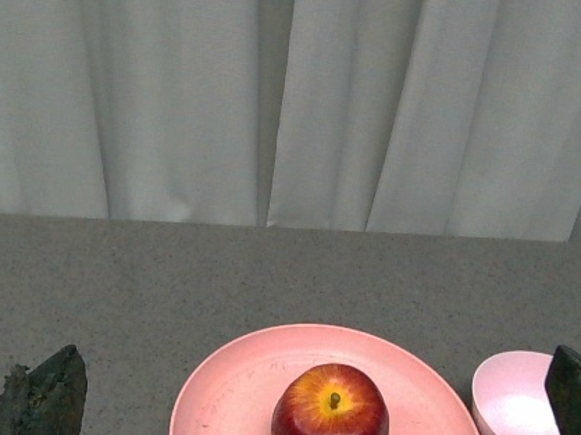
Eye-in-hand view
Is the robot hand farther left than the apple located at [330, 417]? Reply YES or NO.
YES.

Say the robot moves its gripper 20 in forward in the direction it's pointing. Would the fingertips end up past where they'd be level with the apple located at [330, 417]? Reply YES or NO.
YES.

